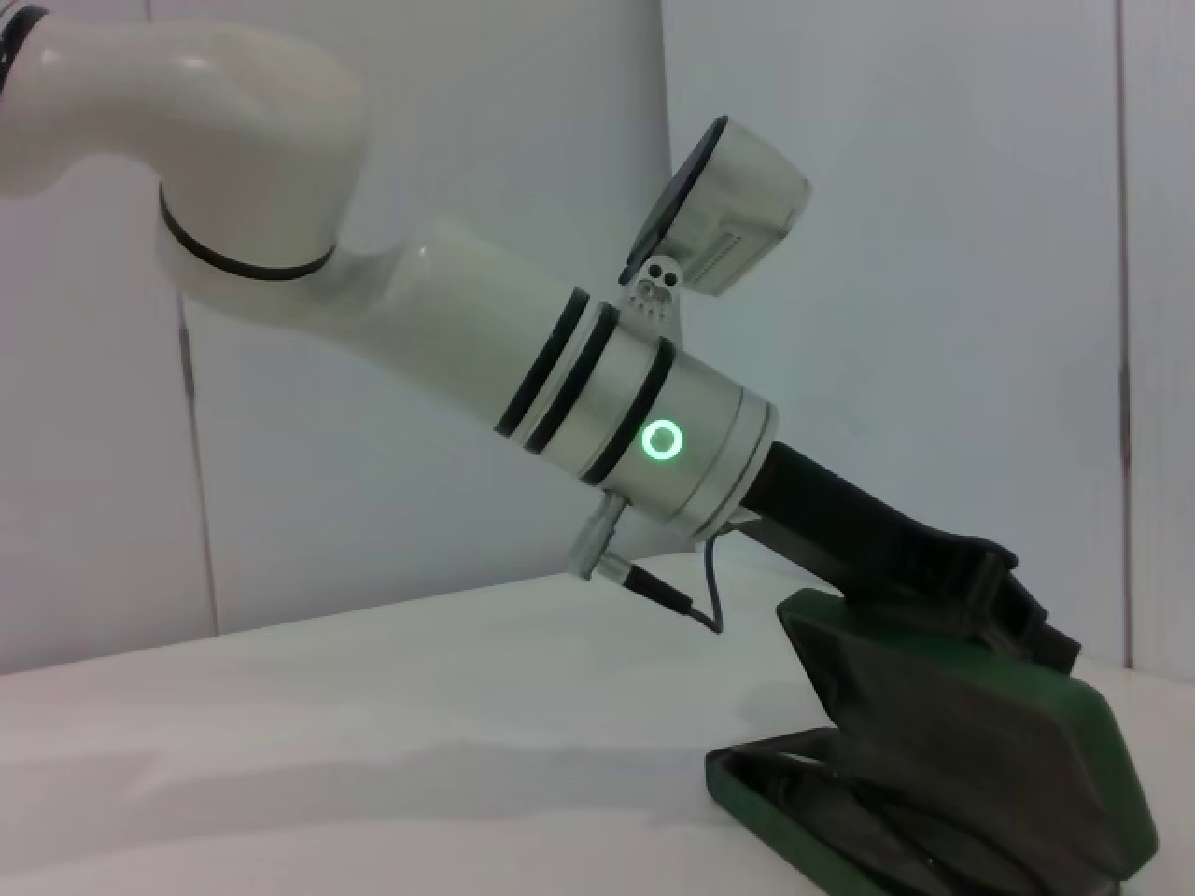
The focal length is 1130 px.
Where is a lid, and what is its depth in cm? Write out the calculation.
Location: (1001, 745)
Opposite edges: (783, 626), (1154, 836)
Span in pixels = sqrt((1154 - 783)^2 + (836 - 626)^2) = 426 px
True span: about 13.6 cm
Distance = focal length * true span / span in pixels = 1130 * 13.6 / 426 = 36.1 cm
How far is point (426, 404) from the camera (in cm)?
76.9
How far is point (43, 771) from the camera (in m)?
0.498
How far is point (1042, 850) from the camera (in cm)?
34.5
